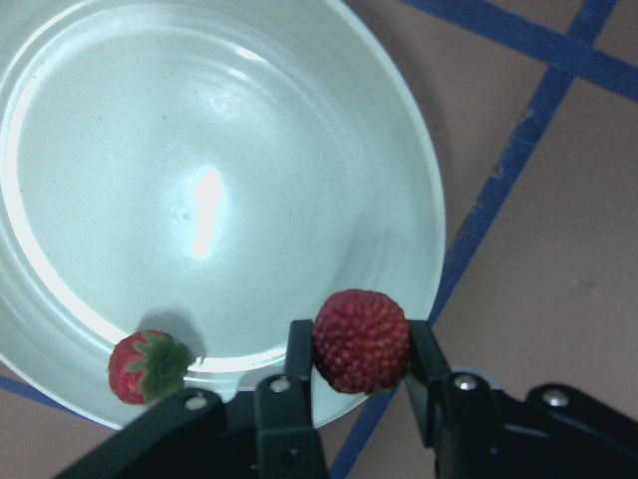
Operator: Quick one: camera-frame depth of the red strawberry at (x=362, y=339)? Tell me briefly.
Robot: 12.7 cm or so.
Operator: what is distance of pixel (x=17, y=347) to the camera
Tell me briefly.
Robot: Around 20.0 cm.
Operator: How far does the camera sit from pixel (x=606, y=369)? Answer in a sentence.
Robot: I'd say 19.8 cm.
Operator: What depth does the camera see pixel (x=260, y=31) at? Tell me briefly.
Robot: About 15.0 cm.
